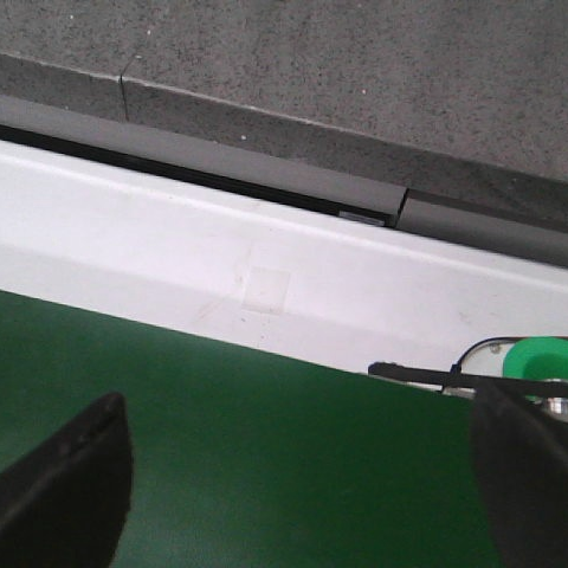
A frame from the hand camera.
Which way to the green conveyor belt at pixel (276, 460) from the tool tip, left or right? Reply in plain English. Aligning the TCP with the green conveyor belt at pixel (276, 460) requires a shift to the left.
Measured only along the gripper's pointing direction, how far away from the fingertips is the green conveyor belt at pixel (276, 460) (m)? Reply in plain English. Counting only the direction the gripper points, the green conveyor belt at pixel (276, 460) is ahead of the jaw tips by 0.140 meters.
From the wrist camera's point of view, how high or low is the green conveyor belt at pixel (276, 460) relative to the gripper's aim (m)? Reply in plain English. Relative to where the jaws point in the wrist view, the green conveyor belt at pixel (276, 460) is 0.119 meters down.
